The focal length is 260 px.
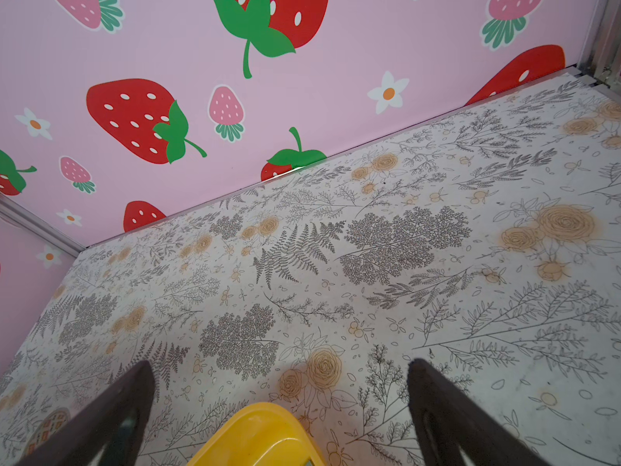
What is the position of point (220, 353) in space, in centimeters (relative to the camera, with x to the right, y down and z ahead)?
(-12.3, 15.2, 34.2)

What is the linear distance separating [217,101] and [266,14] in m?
0.152

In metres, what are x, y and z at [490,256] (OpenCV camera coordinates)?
(0.185, 0.023, 0.298)

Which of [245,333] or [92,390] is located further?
[92,390]

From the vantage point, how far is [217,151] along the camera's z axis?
519 mm

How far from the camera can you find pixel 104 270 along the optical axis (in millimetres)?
582

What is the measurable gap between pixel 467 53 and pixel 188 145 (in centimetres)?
50.1

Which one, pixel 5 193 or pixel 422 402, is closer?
pixel 422 402

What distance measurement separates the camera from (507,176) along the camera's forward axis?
13.65 inches

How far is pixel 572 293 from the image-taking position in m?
0.257

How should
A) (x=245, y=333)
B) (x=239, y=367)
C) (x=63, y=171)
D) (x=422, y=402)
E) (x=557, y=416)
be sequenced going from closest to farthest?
(x=422, y=402) → (x=557, y=416) → (x=239, y=367) → (x=245, y=333) → (x=63, y=171)

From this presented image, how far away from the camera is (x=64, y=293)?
0.594 m

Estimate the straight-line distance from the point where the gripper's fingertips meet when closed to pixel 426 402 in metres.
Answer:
0.049

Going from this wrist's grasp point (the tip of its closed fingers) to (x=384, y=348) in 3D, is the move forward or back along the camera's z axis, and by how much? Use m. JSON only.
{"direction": "forward", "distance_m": 0.185}

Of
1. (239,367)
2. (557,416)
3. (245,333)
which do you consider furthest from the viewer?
(245,333)

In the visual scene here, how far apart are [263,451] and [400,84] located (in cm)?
50.7

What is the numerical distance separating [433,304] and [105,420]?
0.289 m

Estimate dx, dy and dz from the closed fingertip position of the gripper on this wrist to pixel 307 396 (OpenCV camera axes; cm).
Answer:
(0.7, 11.2, 18.4)

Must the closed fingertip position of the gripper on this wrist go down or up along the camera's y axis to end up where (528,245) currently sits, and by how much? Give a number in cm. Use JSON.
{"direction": "up", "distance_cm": 3.7}

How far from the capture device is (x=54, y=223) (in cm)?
65.7

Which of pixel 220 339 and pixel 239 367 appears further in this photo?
pixel 220 339

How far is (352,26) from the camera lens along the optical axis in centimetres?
38.3

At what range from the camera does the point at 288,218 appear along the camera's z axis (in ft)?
1.466

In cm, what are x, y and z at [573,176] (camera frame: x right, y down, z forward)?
(28.2, -5.8, 31.7)

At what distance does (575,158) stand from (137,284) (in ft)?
2.295

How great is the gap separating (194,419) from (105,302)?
0.363 meters

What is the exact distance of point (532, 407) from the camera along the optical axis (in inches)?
8.78
